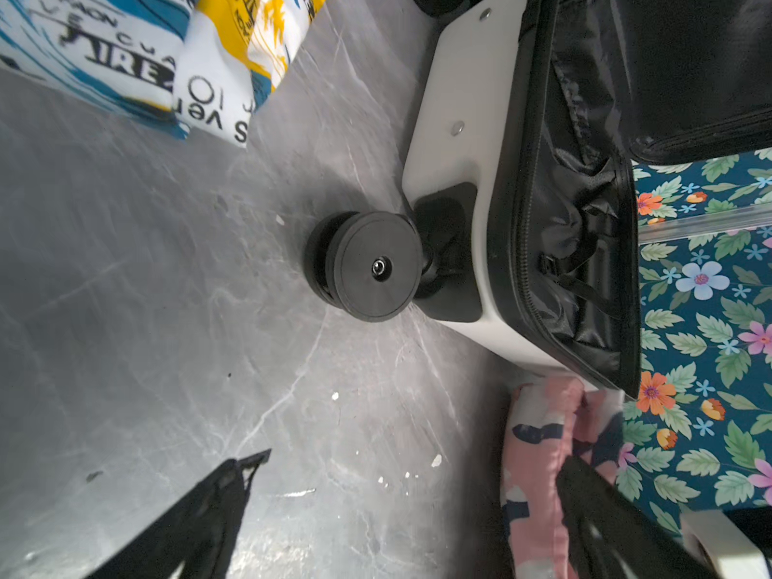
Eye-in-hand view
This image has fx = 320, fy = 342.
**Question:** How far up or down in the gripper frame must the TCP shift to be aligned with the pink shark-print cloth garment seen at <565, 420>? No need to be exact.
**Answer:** Down: 140 mm

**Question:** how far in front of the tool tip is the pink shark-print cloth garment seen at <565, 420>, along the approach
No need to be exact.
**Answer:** 149 mm

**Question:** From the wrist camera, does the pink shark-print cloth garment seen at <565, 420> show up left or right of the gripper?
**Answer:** Right

